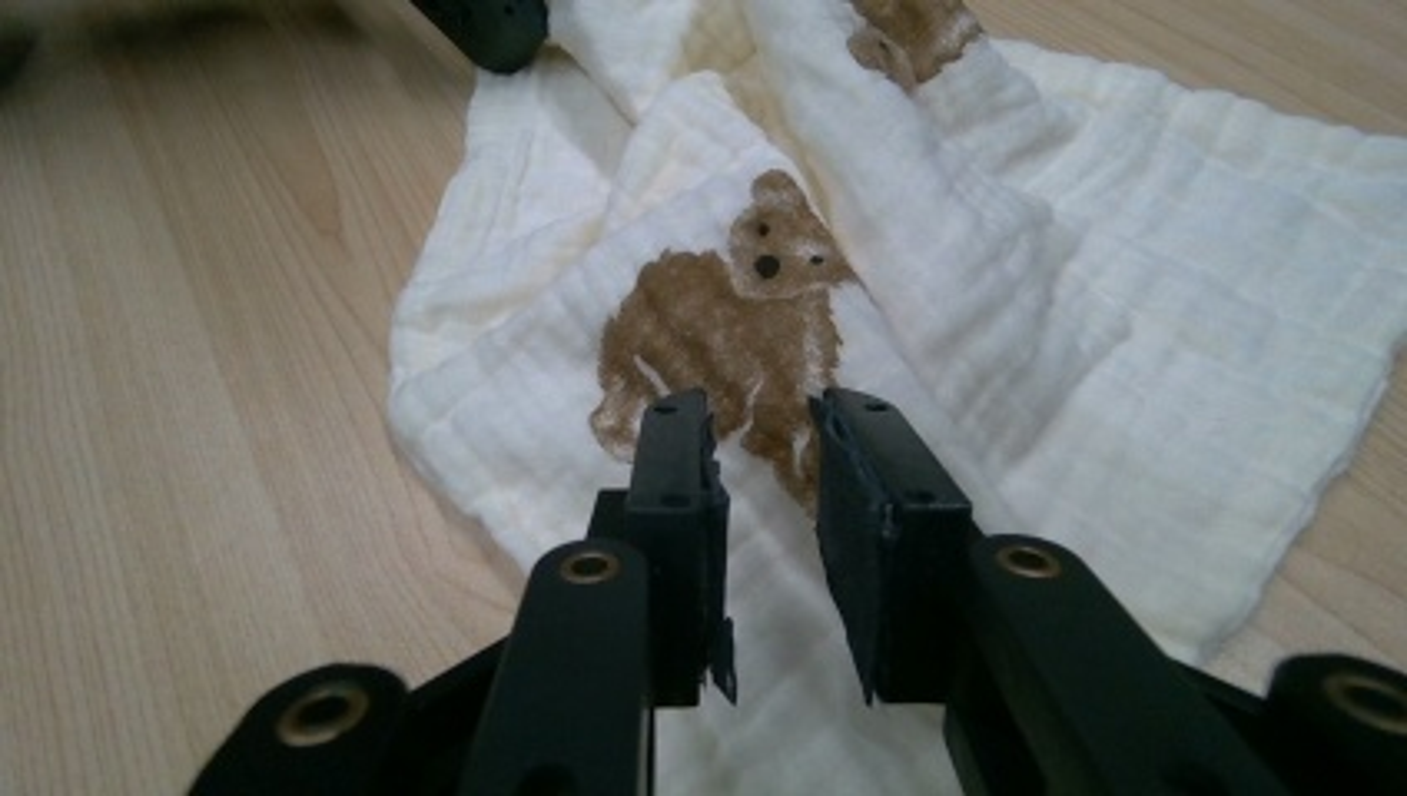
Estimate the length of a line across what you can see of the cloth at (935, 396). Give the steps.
Physical size ≈ 20.6 cm
Edges: (393, 396), (1378, 396)
Size in the image = 1378 − 393 = 985 px
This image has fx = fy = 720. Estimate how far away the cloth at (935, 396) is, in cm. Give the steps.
Distance = focal length × physical size ÷ size in the image = 720 × 20.6 ÷ 985 = 15.1 cm
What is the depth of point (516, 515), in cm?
14.7
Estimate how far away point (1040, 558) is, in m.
0.069
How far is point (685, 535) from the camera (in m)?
0.073
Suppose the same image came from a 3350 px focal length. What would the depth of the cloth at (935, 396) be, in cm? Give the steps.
Distance = focal length × physical size ÷ size in the image = 3350 × 20.6 ÷ 985 = 70.1 cm
